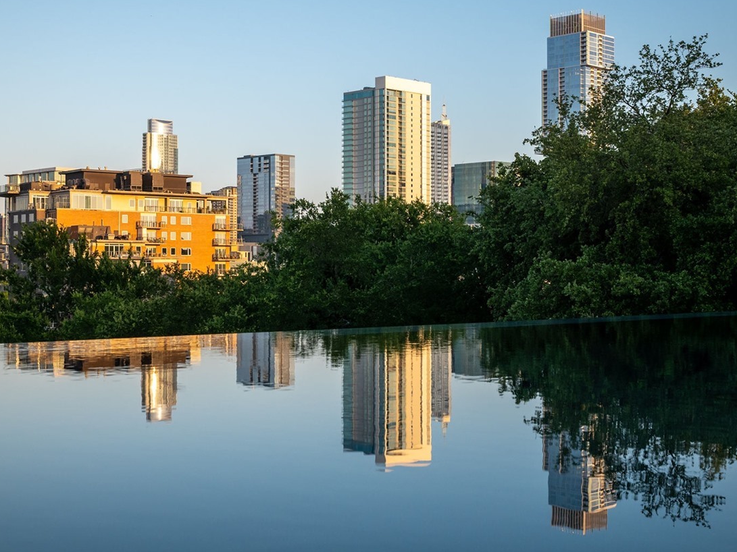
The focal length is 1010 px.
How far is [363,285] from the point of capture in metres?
31.1

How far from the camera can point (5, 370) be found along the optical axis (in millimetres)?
7301

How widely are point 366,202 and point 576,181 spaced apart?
69.5 ft

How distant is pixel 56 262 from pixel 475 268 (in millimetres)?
21188

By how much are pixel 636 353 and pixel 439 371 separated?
2.06 m

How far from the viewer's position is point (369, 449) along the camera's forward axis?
430 cm

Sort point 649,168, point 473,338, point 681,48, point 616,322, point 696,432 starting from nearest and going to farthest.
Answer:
point 696,432
point 473,338
point 616,322
point 649,168
point 681,48

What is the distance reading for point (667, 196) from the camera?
16936mm

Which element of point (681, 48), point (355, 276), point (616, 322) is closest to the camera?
point (616, 322)

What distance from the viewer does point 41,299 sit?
1589 inches

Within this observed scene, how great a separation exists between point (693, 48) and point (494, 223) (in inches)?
224

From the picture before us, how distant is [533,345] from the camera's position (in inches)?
361

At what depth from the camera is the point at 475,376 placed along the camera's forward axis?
685 cm

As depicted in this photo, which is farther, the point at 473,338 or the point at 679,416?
the point at 473,338

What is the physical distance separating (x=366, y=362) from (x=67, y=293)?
115 ft

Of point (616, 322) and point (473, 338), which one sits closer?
point (473, 338)

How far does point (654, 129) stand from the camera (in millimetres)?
19436

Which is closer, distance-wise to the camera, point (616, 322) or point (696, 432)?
point (696, 432)

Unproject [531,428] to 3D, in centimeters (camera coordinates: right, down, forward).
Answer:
(76, 71, 473)

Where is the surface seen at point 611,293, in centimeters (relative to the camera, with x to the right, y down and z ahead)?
(406, 30, 1698)

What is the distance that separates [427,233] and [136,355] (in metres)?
20.1

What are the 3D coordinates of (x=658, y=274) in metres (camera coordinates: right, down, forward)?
(4.86, -0.03, 17.02)

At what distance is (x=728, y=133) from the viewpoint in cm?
1793
